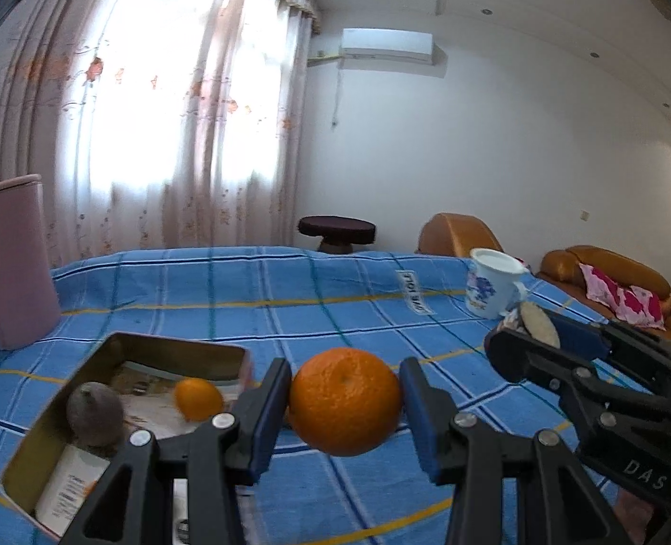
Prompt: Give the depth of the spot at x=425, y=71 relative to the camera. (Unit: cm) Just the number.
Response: 207.3

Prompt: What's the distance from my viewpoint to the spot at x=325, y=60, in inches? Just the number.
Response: 87.0

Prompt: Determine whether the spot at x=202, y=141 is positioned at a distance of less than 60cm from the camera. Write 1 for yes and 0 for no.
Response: 0

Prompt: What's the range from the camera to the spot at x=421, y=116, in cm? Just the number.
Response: 222.3

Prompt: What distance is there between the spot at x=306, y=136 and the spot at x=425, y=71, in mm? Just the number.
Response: 1265

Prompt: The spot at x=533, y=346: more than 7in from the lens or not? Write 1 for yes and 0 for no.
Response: 0

